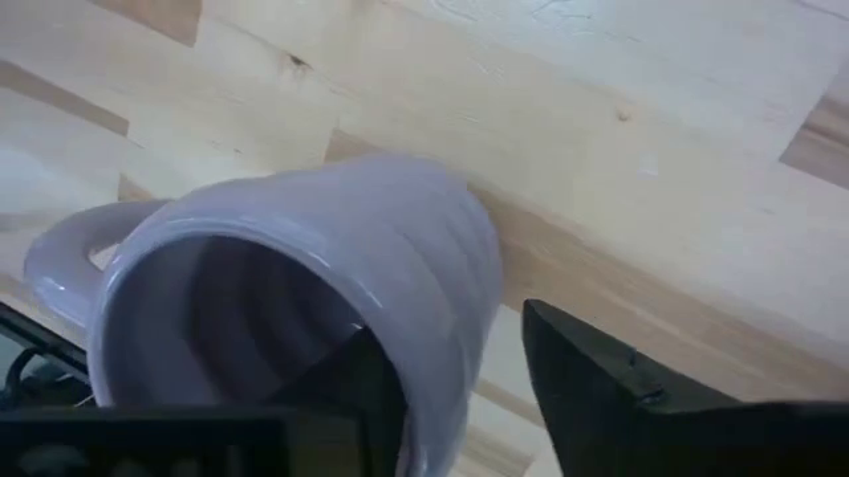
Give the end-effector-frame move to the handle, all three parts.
4.0 inches left; 0.4 inches up; 0.0 inches forward.
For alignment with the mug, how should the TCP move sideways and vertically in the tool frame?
2.9 inches left; 0.1 inches up.
